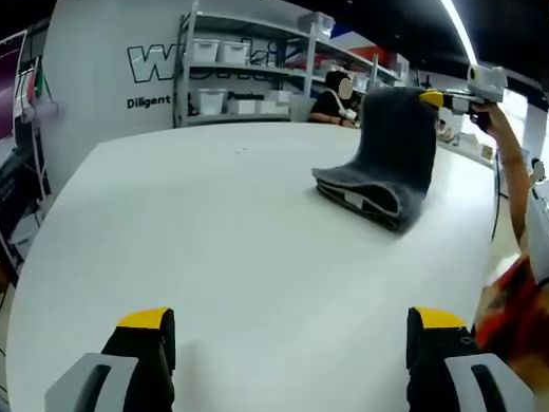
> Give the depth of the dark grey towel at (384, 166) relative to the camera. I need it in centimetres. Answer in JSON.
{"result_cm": 37.8}
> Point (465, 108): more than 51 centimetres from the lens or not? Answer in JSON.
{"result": false}
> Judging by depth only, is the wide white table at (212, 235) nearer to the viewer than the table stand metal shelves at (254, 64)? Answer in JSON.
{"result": true}
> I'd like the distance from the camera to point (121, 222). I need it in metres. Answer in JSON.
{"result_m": 0.245}
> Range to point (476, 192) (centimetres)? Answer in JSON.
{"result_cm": 47.6}
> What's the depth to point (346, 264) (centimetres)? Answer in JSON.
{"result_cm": 20.7}
